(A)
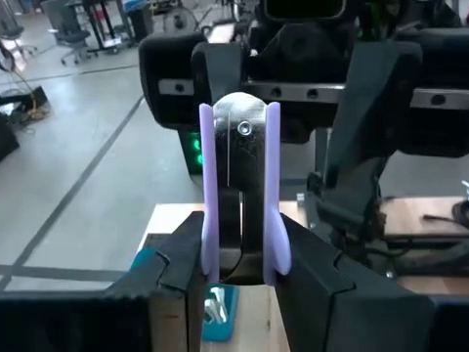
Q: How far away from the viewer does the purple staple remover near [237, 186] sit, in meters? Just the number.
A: 0.095
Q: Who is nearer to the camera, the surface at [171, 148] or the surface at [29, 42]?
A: surface at [171, 148]
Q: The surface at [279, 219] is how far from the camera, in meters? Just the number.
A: 0.091
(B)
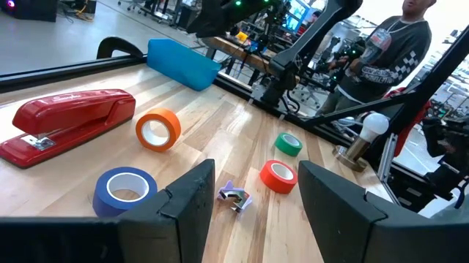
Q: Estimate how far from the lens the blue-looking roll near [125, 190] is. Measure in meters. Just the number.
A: 0.278
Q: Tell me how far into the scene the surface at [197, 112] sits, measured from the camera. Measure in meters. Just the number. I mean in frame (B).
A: 0.538
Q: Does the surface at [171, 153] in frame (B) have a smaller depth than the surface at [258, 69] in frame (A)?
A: No.
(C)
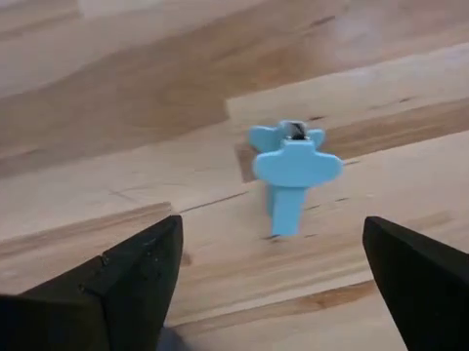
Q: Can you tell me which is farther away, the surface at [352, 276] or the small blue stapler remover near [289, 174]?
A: surface at [352, 276]
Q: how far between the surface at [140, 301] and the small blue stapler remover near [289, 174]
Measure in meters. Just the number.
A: 0.082
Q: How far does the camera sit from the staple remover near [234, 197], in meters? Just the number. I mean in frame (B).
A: 0.331
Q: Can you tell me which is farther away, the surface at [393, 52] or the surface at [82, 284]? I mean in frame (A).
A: surface at [82, 284]
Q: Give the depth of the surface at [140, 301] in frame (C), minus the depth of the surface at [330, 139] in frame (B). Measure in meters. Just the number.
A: -0.692
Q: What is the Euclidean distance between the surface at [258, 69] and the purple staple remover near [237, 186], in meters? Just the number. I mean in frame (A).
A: 0.109
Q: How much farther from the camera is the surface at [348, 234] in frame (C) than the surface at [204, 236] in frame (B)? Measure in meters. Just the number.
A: 0.097
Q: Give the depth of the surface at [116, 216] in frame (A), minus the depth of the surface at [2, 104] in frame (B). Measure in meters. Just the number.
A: 1.693
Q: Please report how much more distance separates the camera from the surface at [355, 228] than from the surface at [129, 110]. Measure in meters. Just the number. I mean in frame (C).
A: 0.036
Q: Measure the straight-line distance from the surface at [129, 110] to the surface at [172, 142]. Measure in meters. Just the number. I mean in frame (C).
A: 0.024
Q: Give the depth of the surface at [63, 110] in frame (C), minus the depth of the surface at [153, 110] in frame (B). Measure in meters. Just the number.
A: -0.206
